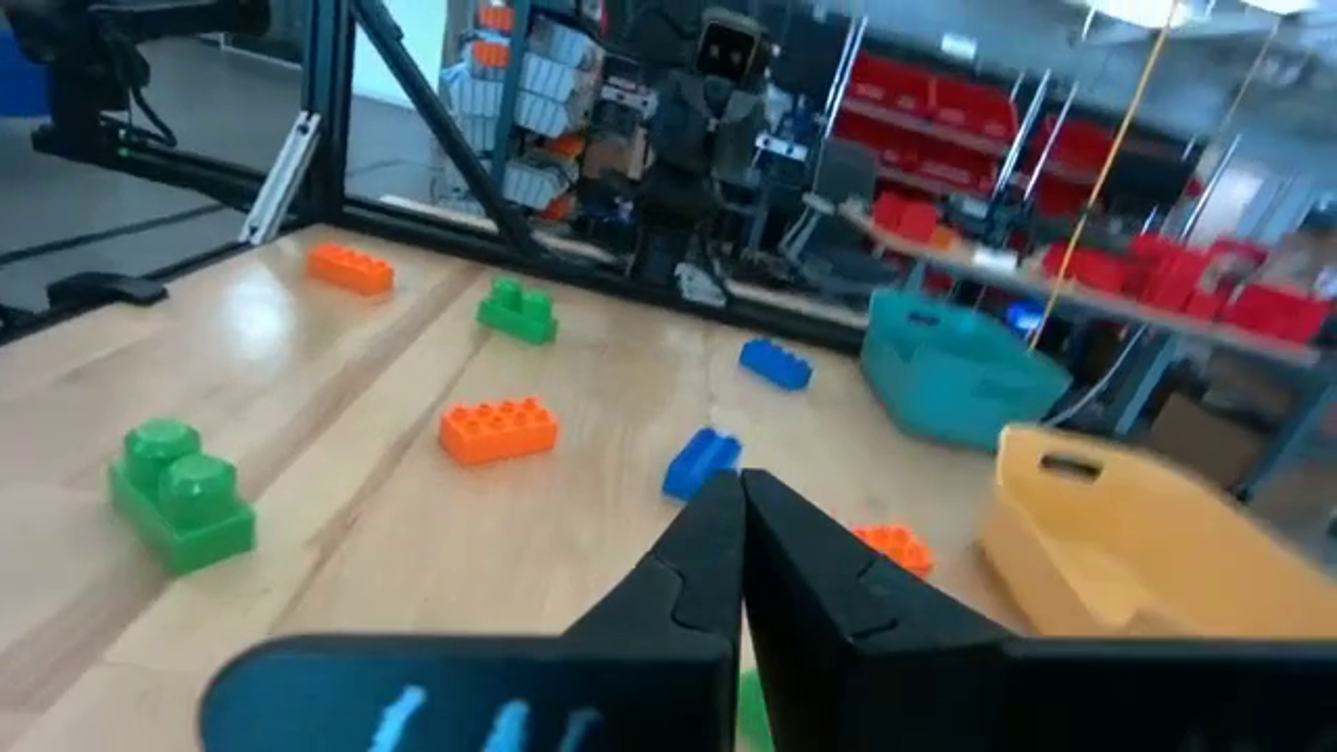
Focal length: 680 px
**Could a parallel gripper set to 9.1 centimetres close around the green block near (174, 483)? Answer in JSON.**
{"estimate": true}

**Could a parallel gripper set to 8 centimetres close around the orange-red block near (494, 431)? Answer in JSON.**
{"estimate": true}

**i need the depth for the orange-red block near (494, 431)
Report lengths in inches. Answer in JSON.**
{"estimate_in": 15.2}

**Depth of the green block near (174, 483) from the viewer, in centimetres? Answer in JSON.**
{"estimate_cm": 26.5}

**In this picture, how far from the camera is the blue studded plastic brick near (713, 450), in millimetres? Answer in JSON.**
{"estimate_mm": 431}

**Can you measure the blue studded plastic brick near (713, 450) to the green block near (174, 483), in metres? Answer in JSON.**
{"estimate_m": 0.279}

